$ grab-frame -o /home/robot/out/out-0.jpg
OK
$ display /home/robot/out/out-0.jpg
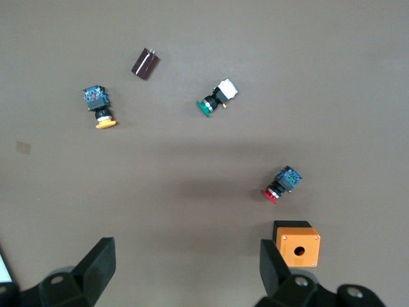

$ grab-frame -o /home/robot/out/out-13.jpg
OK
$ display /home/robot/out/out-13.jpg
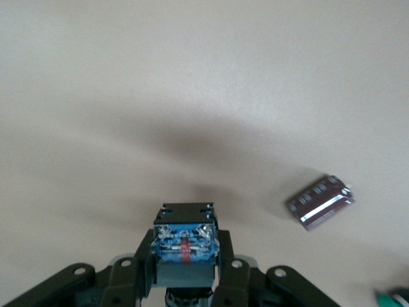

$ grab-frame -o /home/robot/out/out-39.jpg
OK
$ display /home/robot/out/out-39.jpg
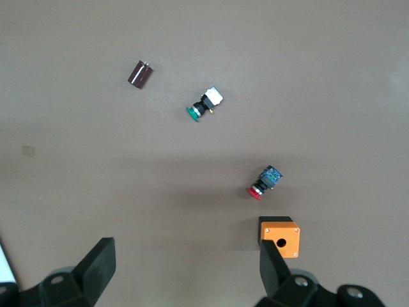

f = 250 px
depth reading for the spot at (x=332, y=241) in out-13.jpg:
25.1cm
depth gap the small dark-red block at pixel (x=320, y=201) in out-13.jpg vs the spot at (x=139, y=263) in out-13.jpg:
10.1cm
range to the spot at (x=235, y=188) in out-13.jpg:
24.6cm
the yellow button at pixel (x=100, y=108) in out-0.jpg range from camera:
47.9cm
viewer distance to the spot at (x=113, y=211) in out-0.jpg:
54.9cm
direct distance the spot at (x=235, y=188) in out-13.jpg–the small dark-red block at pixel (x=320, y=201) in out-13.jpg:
7.8cm
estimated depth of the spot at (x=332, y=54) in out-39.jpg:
53.4cm
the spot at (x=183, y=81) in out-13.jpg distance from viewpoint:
23.1cm
